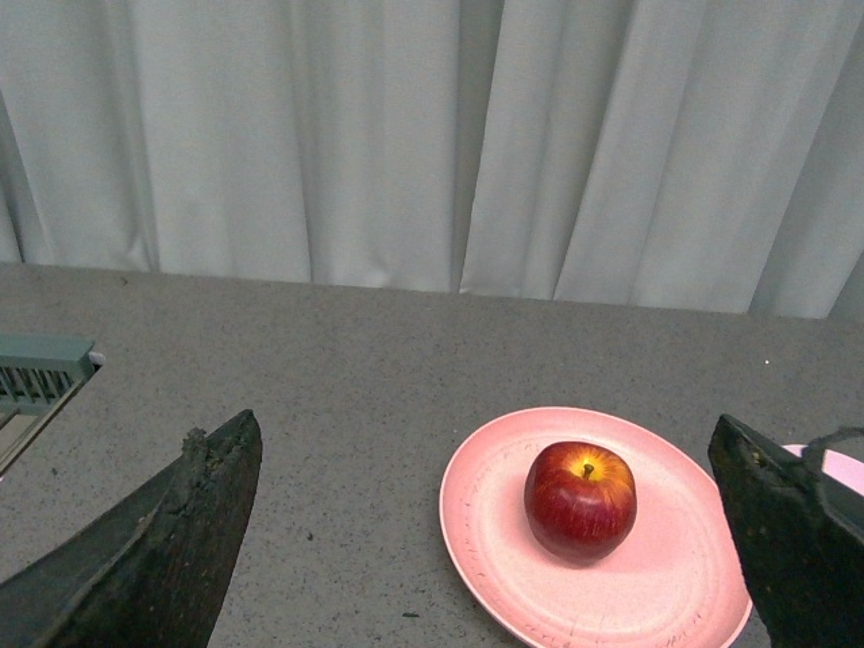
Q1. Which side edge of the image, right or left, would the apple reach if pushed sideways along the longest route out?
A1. Left

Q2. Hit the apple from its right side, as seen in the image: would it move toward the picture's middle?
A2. Yes

